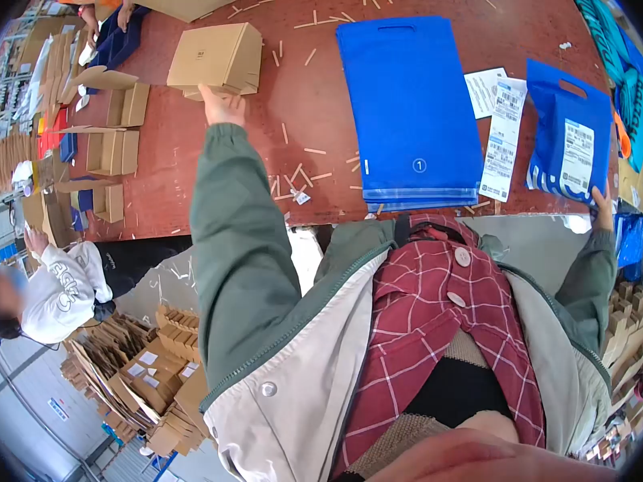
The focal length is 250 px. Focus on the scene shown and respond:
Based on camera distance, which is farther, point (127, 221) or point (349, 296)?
point (127, 221)

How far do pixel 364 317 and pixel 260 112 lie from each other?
20.41 inches

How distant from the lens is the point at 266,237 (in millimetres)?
317

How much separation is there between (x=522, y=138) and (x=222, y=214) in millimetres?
622

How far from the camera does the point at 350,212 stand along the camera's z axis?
54.0 cm

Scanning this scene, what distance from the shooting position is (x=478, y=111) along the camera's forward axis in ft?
1.302

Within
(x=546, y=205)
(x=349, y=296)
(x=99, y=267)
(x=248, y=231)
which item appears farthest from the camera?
(x=99, y=267)

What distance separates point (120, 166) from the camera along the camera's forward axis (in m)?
0.609

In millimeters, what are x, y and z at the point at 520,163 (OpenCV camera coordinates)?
(450, -174, 403)

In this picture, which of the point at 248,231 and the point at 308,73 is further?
the point at 308,73

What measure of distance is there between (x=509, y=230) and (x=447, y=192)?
1.110 metres

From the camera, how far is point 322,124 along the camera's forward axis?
1.610ft

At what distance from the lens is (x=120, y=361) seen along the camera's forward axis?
2035 millimetres

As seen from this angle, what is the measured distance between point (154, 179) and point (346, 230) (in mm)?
654

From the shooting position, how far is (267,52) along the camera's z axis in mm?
460

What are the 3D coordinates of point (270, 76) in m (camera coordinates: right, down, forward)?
(-0.120, -0.389, 0.480)

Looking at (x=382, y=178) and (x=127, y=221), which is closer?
(x=382, y=178)

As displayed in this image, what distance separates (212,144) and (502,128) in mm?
576

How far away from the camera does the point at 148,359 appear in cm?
207.1

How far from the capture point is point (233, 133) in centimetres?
34.1

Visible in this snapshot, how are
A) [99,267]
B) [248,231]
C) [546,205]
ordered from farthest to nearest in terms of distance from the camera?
[99,267]
[546,205]
[248,231]

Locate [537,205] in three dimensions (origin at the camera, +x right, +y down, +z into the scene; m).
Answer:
(0.521, -0.085, 0.417)

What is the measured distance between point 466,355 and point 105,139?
43.82 inches
